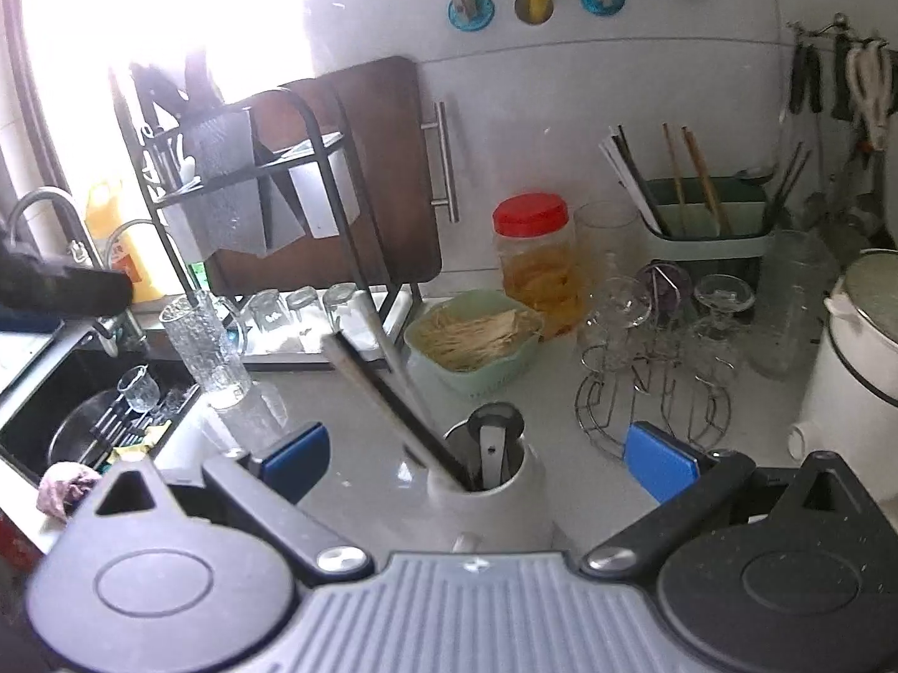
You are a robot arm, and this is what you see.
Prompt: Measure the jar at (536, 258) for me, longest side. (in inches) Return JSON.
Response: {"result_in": 7.3}

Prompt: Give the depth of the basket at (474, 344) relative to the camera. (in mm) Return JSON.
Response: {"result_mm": 505}

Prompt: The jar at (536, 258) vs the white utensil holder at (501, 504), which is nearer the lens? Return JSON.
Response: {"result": "white utensil holder"}

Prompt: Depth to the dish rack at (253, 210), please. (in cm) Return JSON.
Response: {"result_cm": 50.8}

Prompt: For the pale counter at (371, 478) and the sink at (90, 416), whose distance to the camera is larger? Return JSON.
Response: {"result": "sink"}

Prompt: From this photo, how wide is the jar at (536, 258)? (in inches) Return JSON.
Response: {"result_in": 4.0}

